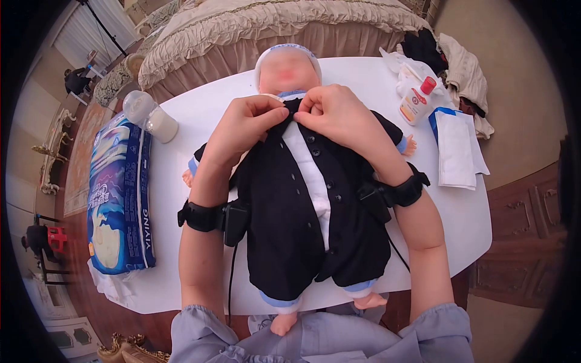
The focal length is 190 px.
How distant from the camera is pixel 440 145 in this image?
284mm

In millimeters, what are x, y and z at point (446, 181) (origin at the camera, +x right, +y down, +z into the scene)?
(304, -3, 268)

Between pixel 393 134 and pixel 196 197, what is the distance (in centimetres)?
33.5

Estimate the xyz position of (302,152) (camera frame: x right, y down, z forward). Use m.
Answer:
(0.016, -0.039, 0.237)

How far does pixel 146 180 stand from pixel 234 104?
0.304 meters

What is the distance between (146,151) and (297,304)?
463 mm

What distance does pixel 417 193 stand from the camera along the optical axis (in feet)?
0.644

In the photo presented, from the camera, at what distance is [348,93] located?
19.2 cm

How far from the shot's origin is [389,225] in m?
0.299

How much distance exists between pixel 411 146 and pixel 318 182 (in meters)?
0.233

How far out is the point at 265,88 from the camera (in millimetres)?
281

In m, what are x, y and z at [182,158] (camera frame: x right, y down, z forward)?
(-0.246, -0.055, 0.366)

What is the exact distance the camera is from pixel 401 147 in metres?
0.293

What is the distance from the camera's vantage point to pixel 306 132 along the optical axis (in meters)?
0.240

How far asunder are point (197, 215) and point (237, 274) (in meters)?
0.166

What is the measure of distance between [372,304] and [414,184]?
0.209 meters

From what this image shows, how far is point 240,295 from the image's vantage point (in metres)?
0.300

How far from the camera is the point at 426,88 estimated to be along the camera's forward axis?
239mm
